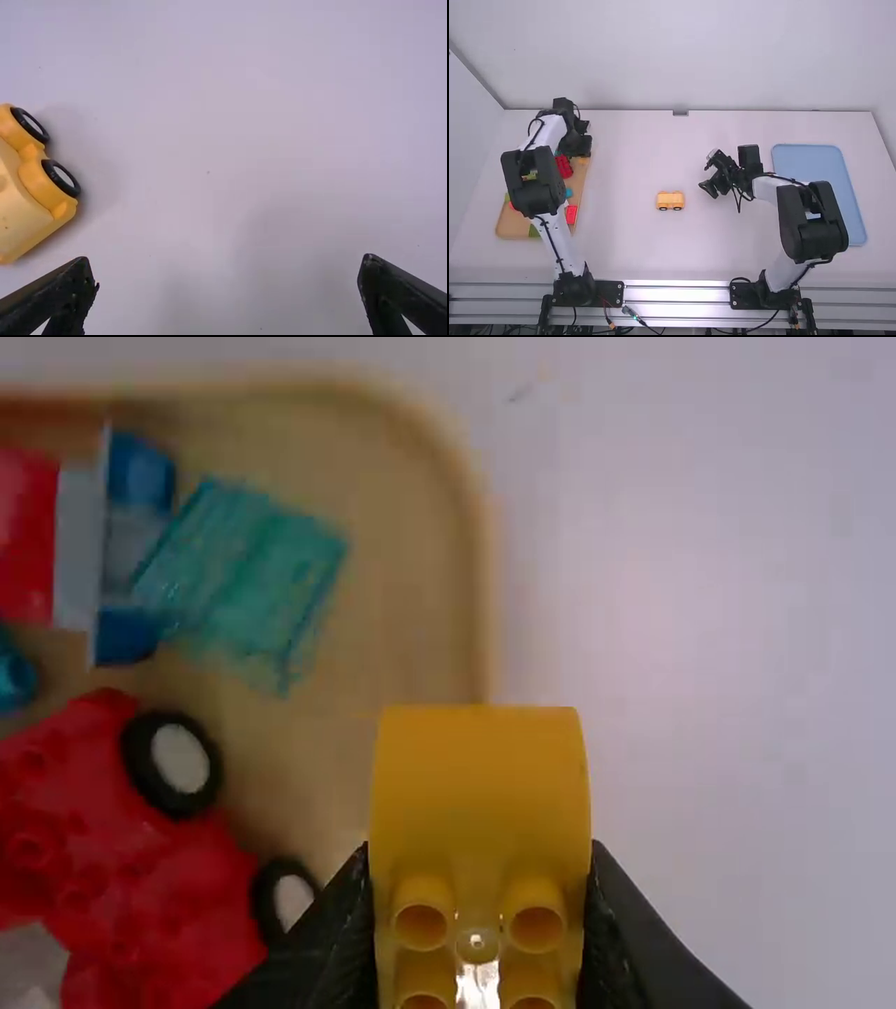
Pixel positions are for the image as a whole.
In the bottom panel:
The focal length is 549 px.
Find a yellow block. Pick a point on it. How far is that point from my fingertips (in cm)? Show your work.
Where the fingertips would meet: at (463, 876), depth ≈ 9.5 cm
Yellow block: at (482, 806), depth ≈ 8.1 cm
Forward = object depth - fingertip depth = 8.1 - 9.5 = -1.4 cm
Right of the fingertips ≈ 0.3 cm
Down from the fingertips ≈ -1.5 cm
Straight-line distance = sqrt(forward^2 + right^2 + down^2) = sqrt((-1.4)^2 + 0.3^2 + (-1.5)^2) = 2.1 cm
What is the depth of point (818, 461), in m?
0.12
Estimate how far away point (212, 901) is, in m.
0.13
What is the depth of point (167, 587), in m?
0.12
